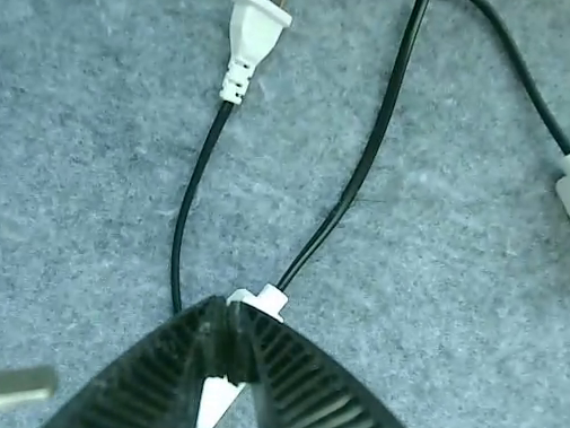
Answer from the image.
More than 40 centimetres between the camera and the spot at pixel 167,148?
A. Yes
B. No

B. No

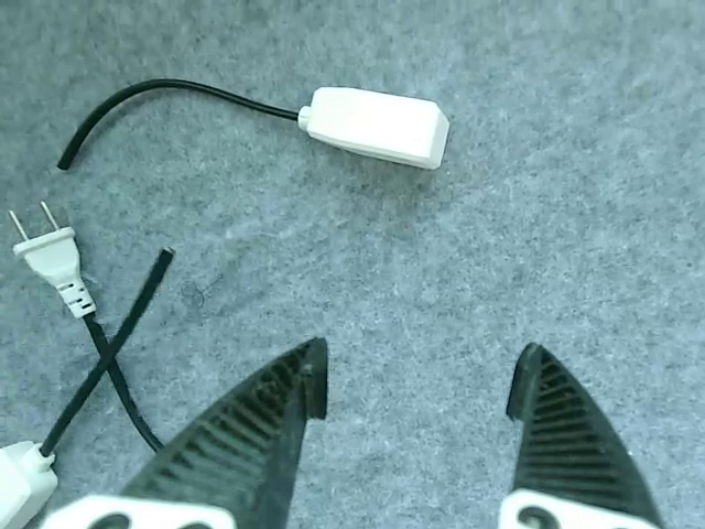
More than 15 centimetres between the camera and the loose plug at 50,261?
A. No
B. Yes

B. Yes

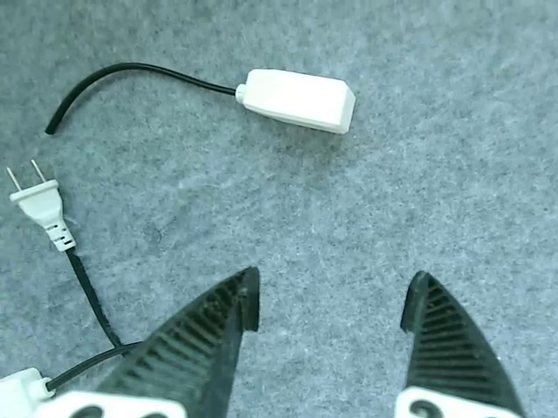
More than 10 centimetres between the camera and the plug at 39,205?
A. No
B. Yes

B. Yes

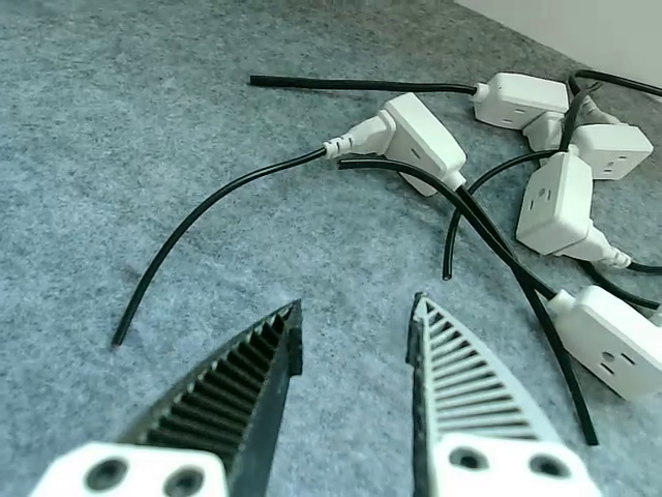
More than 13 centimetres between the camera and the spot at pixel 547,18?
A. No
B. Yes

B. Yes

